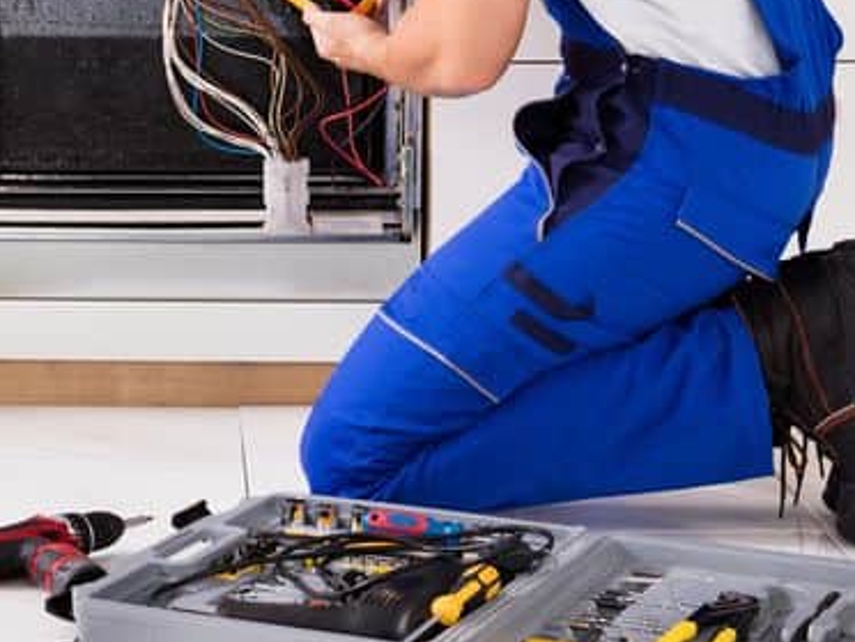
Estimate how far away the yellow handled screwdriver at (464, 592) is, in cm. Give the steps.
Opposite edges: (430, 618), (501, 569)
Real size across the line of sight ≈ 7.1 cm
Apparent size = √((501 − 430)² + (618 − 569)²) = 86 px
Focal length ≈ 2200 px
Depth = focal length × real size / apparent size = 2200 × 7.1 / 86 = 181.6 cm
